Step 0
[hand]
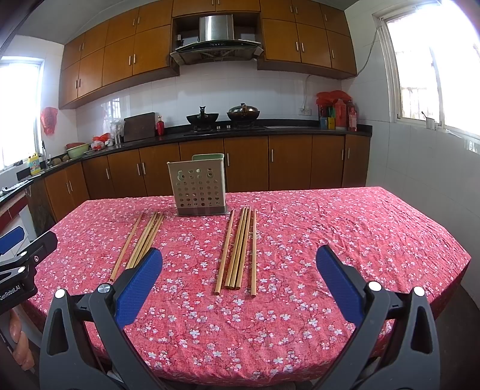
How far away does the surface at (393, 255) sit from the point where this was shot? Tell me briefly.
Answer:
About 0.26 metres from the camera.
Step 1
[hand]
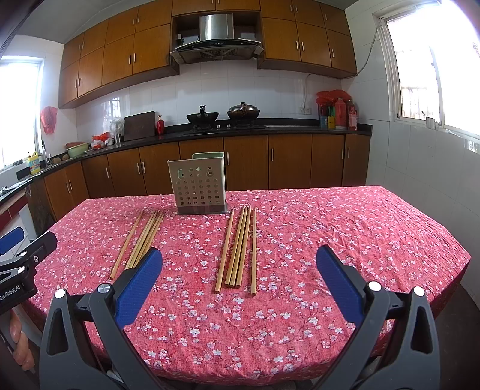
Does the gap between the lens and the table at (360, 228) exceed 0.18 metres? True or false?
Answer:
true
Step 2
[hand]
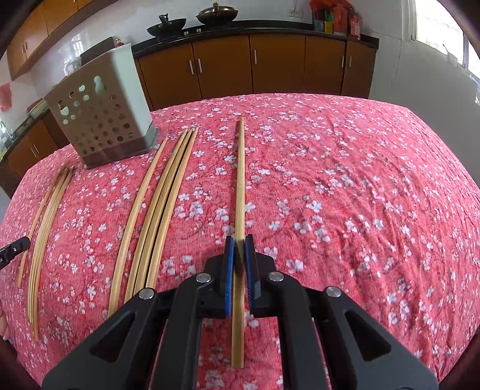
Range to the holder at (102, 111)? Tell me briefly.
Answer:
Close to 0.16 metres.
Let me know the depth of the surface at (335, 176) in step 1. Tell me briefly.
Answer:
Around 1.71 metres.
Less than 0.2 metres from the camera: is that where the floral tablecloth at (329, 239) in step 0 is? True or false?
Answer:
false
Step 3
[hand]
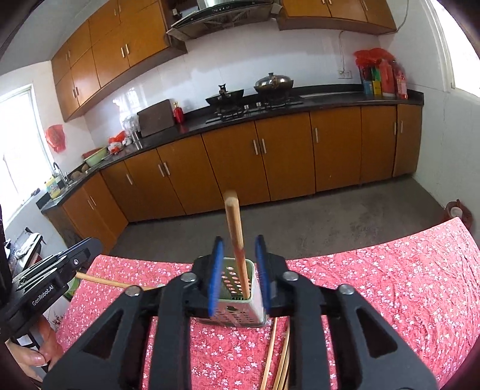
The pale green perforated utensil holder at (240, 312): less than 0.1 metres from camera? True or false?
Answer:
false
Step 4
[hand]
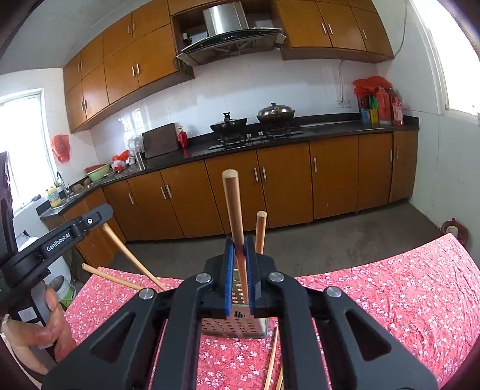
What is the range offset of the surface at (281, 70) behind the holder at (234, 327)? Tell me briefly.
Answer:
Roughly 1.21 metres farther from the camera.
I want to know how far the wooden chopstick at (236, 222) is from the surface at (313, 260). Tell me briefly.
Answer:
Straight line: 1.25 metres.
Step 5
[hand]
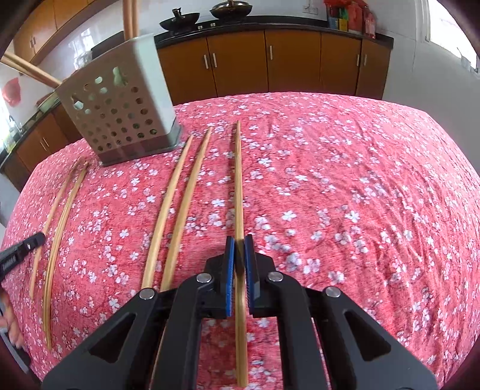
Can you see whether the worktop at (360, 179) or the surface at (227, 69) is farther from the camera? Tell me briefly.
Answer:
Farther: the surface at (227, 69)
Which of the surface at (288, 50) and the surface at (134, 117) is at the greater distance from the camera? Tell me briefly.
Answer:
The surface at (288, 50) is the more distant one.
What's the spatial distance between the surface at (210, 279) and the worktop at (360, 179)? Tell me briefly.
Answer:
approx 0.16 metres
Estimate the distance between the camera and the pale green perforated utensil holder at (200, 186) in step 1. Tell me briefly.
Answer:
0.44 metres from the camera.
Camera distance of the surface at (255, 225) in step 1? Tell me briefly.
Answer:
That's 0.40 metres.
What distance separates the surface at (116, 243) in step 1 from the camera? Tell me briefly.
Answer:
It's about 0.34 metres away.
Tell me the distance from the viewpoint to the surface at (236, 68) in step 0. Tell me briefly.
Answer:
Somewhere near 1.75 metres.
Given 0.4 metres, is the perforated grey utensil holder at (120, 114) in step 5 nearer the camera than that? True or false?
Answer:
true
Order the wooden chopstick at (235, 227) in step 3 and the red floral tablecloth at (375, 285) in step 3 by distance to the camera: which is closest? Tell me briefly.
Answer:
The wooden chopstick is the nearer one.
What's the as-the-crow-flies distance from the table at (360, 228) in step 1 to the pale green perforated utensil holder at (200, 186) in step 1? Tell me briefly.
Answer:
0.39 metres
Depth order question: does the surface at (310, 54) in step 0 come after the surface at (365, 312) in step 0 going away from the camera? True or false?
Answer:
true
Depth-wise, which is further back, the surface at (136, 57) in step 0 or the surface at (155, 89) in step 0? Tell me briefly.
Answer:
Probably the surface at (155, 89) in step 0.
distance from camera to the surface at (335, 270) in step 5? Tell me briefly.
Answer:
Estimated at 0.11 metres.
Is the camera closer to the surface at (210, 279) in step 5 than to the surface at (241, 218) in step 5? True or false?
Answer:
true
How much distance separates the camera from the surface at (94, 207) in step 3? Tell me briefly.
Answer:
About 1.33 metres.
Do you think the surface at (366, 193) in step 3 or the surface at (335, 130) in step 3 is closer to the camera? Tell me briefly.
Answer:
The surface at (335, 130) in step 3 is in front.
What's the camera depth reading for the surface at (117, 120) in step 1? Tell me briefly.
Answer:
1.72 metres or so.
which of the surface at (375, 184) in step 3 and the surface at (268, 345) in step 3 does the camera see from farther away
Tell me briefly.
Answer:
Probably the surface at (375, 184) in step 3.
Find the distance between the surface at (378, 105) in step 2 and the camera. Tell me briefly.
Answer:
The surface at (378, 105) in step 2 sits about 0.30 metres away.
